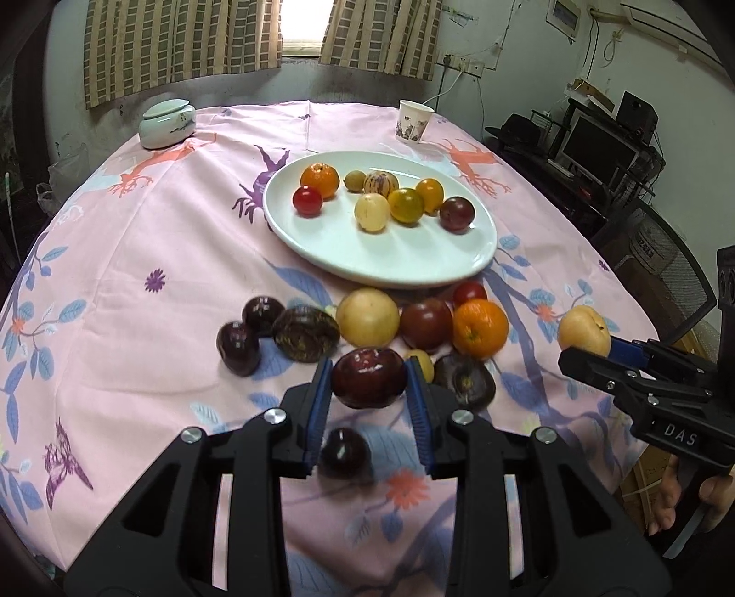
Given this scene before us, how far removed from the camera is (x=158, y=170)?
1.112 feet

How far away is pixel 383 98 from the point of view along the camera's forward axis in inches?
40.96

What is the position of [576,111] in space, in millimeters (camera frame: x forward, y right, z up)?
(998, 1163, 1000)

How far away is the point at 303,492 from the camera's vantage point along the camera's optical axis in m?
0.128

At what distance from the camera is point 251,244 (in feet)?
0.837

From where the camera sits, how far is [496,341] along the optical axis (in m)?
0.188

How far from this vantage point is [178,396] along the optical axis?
151 mm

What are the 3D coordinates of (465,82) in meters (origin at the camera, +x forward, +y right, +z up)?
(1.021, 0.471, 1.000)

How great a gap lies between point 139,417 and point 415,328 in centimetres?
20.8

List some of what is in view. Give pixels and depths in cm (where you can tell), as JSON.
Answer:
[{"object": "monitor", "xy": [597, 152]}, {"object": "paper cup", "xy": [414, 122], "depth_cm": 47.7}, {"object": "flat yellow-orange fruit", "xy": [584, 329], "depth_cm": 12.9}, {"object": "pale yellow fruit", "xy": [368, 317], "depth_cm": 19.0}, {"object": "lidded white jar", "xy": [166, 123], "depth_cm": 37.6}, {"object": "dark red plum", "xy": [369, 377], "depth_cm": 10.6}]

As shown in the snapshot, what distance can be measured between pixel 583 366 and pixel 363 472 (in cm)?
14.1

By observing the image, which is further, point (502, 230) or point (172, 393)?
point (502, 230)

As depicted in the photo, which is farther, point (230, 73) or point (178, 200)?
point (230, 73)

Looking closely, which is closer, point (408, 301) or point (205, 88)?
point (408, 301)

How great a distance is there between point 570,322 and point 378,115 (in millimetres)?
678

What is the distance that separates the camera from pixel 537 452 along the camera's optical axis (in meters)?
0.055

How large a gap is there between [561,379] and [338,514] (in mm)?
214

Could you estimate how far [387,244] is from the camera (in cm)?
27.8
